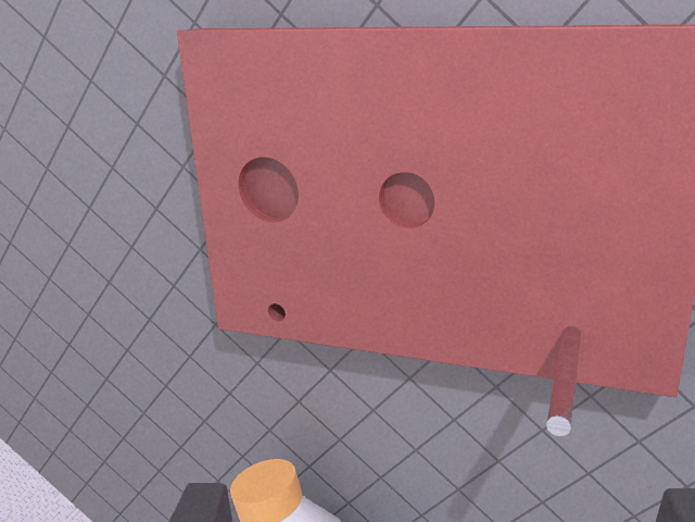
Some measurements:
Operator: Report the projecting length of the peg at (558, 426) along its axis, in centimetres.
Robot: 6
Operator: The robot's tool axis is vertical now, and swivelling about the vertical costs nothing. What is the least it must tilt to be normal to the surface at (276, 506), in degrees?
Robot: 48
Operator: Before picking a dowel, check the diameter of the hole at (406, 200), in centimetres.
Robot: 2
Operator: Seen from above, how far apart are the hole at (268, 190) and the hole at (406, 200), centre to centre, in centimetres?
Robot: 6
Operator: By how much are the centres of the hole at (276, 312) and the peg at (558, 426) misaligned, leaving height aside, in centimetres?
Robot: 12
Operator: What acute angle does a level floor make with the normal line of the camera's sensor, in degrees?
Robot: 59
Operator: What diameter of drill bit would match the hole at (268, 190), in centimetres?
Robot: 3
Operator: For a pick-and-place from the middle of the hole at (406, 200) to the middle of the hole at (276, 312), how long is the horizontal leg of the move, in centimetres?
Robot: 8
